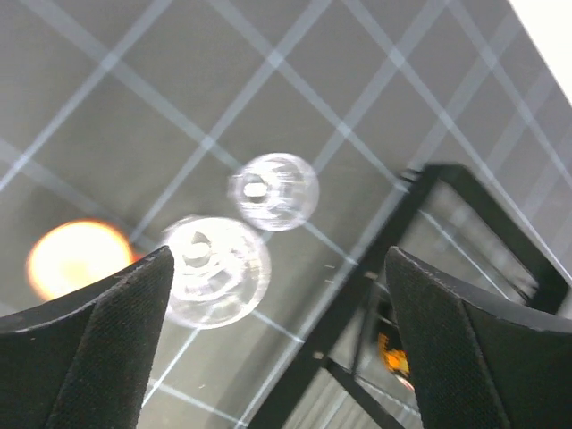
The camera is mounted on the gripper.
As far as I can tell, the point at column 53, row 71 is 10.9 inches from the camera.
Measured from the camera, the point at column 264, row 211 is 14.0 inches away.
The estimated distance from the point at column 280, row 117 to the point at column 147, row 231 is 6.7 inches.
The distance from the camera to the point at column 280, row 117 is 14.0 inches.
The point at column 147, row 231 lies at roughly 12.6 inches from the camera.
From the viewpoint of this photo, the point at column 318, row 55 is 14.3 inches away.
